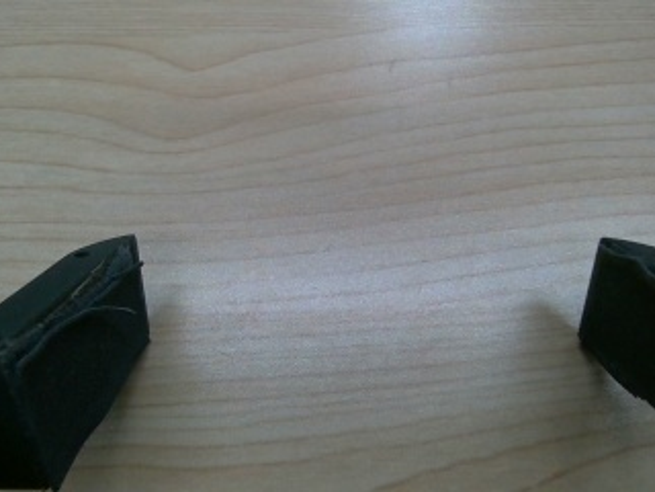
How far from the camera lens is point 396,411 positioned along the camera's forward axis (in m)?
0.117

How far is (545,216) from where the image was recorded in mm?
143

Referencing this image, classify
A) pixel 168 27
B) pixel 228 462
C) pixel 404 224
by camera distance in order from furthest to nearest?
1. pixel 168 27
2. pixel 404 224
3. pixel 228 462

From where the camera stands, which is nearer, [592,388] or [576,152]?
[592,388]

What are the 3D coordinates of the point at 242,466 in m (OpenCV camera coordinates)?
(-0.021, 0.055, 0.111)

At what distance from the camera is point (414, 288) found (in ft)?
0.433

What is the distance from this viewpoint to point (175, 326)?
0.125 metres

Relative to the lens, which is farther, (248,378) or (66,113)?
(66,113)

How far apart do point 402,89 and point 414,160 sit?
3.2 cm

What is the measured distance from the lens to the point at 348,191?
0.146 metres

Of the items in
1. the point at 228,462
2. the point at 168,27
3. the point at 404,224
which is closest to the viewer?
the point at 228,462

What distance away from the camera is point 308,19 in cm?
18.0

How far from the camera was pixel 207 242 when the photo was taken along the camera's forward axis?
137 mm

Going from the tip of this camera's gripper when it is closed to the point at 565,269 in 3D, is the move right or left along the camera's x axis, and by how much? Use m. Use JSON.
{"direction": "right", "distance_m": 0.065}

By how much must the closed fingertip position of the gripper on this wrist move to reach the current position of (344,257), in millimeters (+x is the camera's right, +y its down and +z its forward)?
(-2, -3, 23)

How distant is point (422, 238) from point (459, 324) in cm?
2.8

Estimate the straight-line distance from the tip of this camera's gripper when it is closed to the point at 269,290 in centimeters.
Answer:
3.1

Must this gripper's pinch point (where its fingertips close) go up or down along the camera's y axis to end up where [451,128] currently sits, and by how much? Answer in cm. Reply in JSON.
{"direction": "up", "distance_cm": 4.8}

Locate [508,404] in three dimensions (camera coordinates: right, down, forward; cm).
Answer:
(4.8, 4.2, 11.9)

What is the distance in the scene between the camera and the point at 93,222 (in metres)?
0.139

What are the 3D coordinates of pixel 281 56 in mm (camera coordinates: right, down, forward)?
(-18, -73, 170)

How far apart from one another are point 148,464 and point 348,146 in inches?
4.42

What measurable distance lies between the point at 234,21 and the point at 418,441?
0.167 m

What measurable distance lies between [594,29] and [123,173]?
190 mm

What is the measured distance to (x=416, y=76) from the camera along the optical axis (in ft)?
0.548

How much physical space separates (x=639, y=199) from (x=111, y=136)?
7.07 inches

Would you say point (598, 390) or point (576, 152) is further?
point (576, 152)
